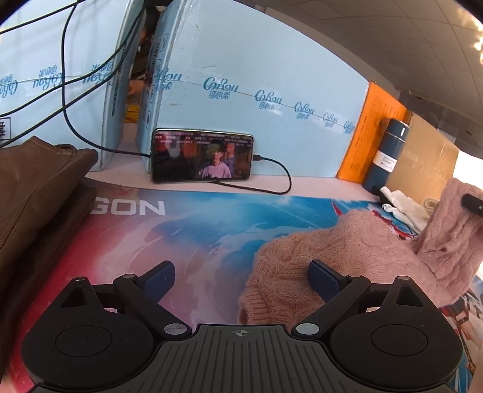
From the image, the width of the phone is estimated at 72 millimetres.
Judging by eye, the printed desk mat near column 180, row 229 is 217 millimetres from the camera.
The distance between the lens and the phone is 309 millimetres.
From the printed desk mat to the phone near column 202, row 158 it is 130 millimetres.
